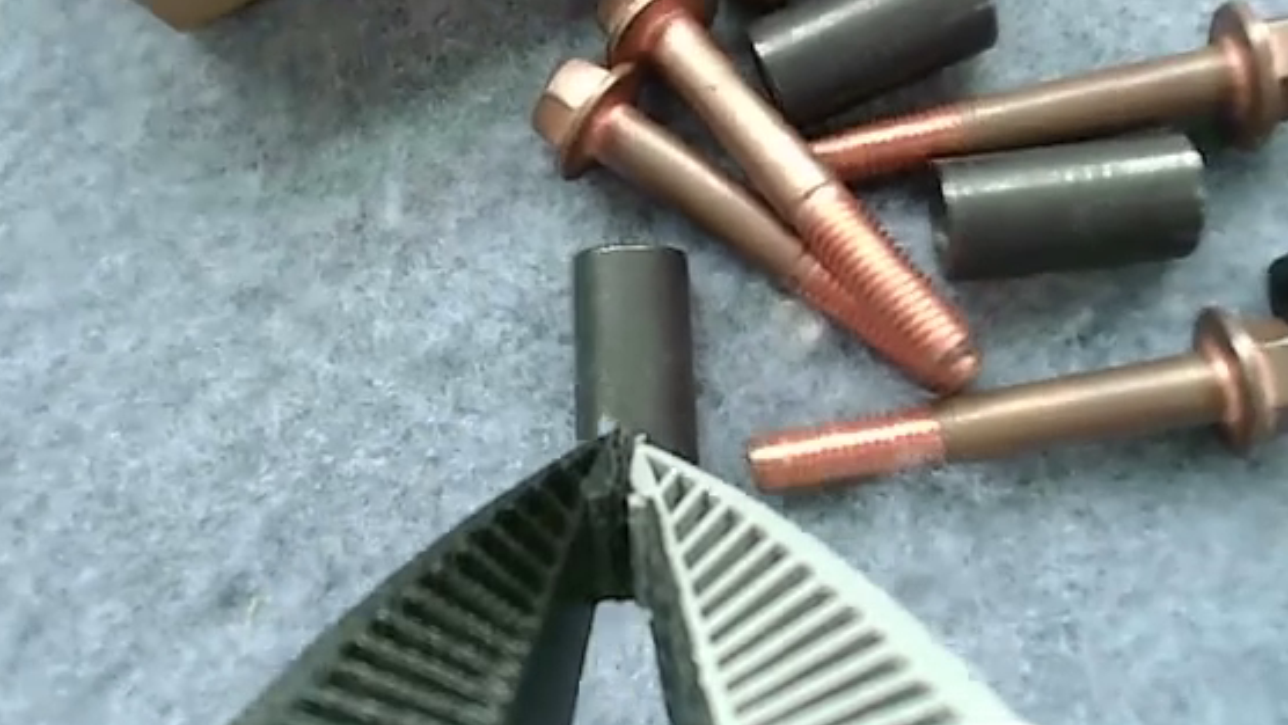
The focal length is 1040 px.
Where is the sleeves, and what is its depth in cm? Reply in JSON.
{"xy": [1064, 202], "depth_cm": 14.3}
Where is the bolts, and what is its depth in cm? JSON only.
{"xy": [786, 163], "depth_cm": 15.0}
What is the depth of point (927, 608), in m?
0.151
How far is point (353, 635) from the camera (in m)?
0.094
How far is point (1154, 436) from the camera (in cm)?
15.0
